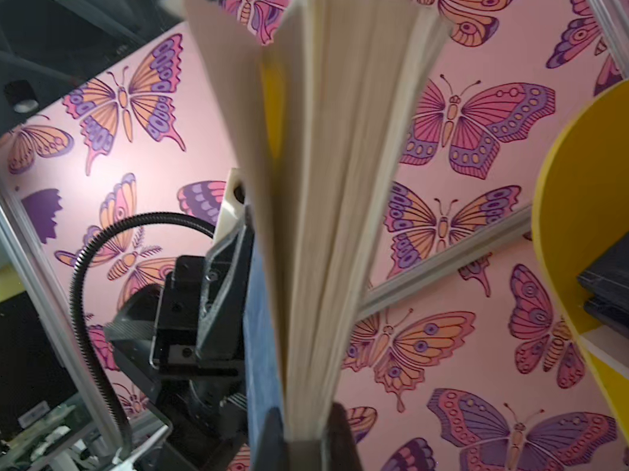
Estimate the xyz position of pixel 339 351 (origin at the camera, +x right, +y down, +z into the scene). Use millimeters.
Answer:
(5, 21, 80)

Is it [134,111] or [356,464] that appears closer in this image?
[356,464]

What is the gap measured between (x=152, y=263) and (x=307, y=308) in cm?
70.3

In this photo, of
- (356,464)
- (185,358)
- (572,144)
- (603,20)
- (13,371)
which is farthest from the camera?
(13,371)

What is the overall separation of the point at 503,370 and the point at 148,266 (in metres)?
0.630

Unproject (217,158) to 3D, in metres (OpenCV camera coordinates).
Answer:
(-0.172, -0.127, 0.690)

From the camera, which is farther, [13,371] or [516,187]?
[13,371]

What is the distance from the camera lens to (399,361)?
70.4 cm

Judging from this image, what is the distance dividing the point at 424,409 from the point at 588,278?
0.493 m

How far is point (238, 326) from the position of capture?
0.710 feet

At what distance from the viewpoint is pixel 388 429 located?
2.366ft

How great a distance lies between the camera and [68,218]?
2.352 ft

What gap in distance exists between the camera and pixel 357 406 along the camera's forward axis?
2.360 feet

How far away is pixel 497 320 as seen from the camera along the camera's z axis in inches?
26.91

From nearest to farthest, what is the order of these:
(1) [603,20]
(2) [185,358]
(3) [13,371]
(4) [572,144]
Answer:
(2) [185,358]
(4) [572,144]
(1) [603,20]
(3) [13,371]

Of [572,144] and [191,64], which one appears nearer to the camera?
[572,144]

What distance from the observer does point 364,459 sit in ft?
2.398

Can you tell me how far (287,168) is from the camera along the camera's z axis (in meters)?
0.079

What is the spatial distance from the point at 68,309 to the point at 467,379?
2.342ft

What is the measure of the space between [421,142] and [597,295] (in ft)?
1.374

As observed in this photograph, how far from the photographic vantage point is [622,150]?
0.282 m

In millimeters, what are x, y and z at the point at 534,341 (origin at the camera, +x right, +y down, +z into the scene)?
(358, 160, 684)

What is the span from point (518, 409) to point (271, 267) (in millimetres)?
755
